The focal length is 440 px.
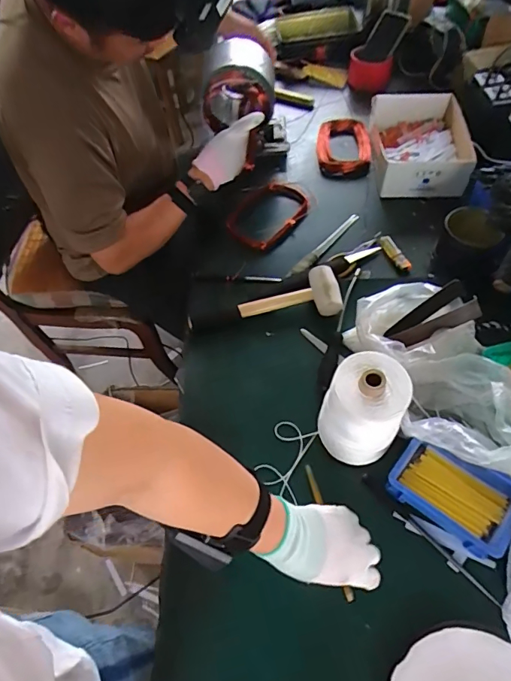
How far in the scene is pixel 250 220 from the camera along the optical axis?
2.880 feet

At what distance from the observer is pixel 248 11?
1251mm

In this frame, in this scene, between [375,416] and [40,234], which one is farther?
[40,234]

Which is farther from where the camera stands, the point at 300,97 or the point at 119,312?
the point at 119,312

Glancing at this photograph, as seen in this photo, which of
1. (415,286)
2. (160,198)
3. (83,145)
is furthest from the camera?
(160,198)

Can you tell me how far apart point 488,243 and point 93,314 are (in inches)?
37.99

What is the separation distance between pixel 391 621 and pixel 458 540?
13.1 centimetres

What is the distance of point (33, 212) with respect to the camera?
106.3 centimetres

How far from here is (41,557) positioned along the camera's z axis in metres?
1.277

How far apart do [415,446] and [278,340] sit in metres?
0.276

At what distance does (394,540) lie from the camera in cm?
58.0

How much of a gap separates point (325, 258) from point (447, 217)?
0.224 meters

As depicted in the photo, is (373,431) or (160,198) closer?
(373,431)

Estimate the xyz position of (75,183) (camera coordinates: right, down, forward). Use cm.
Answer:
(-33.6, -29.2, 81.7)

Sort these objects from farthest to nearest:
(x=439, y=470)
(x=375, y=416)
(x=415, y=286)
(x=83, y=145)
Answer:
(x=83, y=145), (x=415, y=286), (x=439, y=470), (x=375, y=416)

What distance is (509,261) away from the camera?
2.122 feet

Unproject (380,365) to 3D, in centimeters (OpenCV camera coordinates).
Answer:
(15.0, 3.0, 52.5)

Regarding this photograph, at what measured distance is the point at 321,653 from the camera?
509mm

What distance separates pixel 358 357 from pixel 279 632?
13.53 inches

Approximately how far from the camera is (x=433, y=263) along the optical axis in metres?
0.803

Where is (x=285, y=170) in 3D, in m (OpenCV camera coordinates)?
(0.067, -0.377, 0.972)

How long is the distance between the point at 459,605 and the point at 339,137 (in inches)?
36.17

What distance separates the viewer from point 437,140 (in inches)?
37.13
